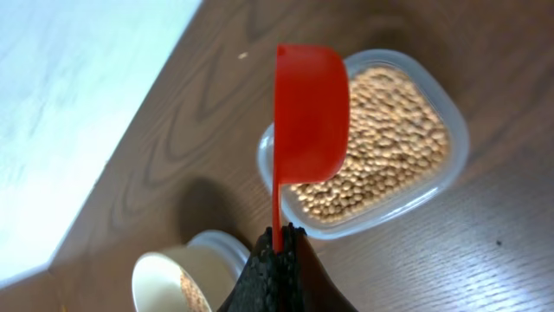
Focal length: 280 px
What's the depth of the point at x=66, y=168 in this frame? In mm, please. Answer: The depth is 512 mm.
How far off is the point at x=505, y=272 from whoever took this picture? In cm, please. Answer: Its depth is about 23.8 cm.
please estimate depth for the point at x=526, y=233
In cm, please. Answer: Maybe 22.5 cm.
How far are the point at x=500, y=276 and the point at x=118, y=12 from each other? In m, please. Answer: It comes to 0.464 m.
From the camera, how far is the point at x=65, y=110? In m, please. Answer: 0.392 m from the camera.
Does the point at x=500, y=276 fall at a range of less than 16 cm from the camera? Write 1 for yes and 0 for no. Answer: 0
